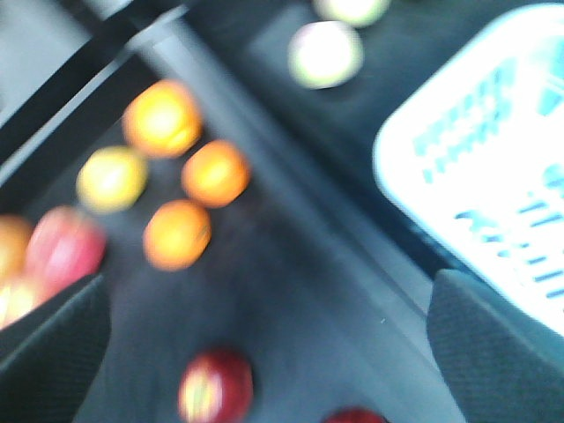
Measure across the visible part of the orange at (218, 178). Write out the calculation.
True size: about 7.5 cm
Edge pixels: (195, 153), (235, 197)
Size in pixels = sqrt((235 - 195)^2 + (197 - 153)^2) = 59 px
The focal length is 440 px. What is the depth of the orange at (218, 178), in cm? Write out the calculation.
Depth = focal length * true size / size in pixels = 440 * 7.5 / 59 = 55.9 cm
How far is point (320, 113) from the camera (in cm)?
58.0
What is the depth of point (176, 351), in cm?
53.1
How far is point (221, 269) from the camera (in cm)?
54.8
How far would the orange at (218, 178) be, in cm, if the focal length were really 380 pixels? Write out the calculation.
Depth = focal length * true size / size in pixels = 380 * 7.5 / 59 = 48.3 cm
